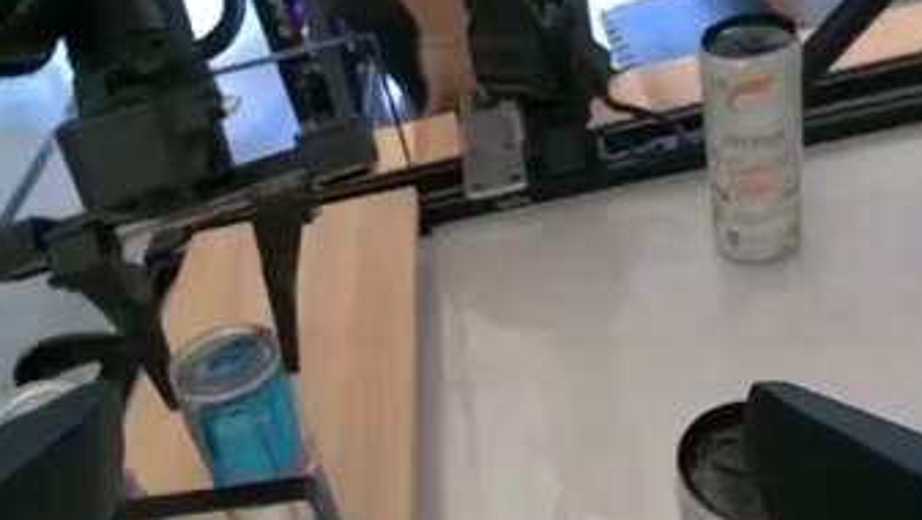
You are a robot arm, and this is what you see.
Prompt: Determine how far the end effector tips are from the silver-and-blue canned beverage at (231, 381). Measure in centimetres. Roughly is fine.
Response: 27 centimeters

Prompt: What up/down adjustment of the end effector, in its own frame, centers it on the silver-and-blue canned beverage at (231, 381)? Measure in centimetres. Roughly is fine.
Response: down by 12 centimeters

